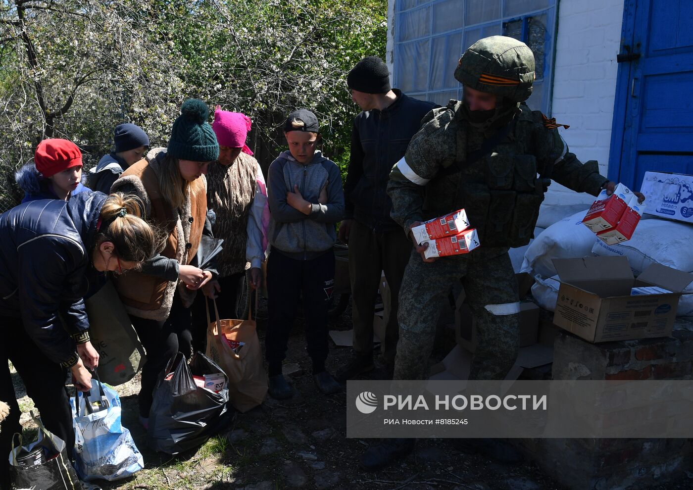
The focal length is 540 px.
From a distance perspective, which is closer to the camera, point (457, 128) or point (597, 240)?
point (457, 128)

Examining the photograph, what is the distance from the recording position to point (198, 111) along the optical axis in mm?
2857

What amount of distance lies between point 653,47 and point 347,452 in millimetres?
3192

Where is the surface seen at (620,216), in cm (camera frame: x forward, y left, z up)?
(258, -130, 13)

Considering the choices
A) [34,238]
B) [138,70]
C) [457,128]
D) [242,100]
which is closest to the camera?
[34,238]

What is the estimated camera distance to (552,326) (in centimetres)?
327

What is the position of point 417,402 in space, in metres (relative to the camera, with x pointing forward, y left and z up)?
(3.04, -0.40, -0.88)

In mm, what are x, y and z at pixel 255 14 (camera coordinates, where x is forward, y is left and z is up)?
(8109, 1354, 3434)

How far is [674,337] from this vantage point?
8.78 ft

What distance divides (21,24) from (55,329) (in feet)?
17.3

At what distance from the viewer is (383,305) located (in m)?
4.38

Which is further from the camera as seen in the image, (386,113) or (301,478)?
(386,113)

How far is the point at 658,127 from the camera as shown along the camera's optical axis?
141 inches

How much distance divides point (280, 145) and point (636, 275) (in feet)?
22.1

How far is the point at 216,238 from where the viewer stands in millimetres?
3398

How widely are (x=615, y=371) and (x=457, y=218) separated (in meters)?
1.03

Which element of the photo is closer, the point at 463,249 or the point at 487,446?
the point at 463,249

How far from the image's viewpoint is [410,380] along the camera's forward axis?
9.42 feet

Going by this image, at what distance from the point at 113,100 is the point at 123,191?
4329 mm

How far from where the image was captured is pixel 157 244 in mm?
2686

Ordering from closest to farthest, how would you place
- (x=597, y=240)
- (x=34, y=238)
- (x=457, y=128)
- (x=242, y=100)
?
1. (x=34, y=238)
2. (x=457, y=128)
3. (x=597, y=240)
4. (x=242, y=100)

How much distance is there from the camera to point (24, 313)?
217 cm

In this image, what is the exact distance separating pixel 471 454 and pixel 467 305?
1.00 metres
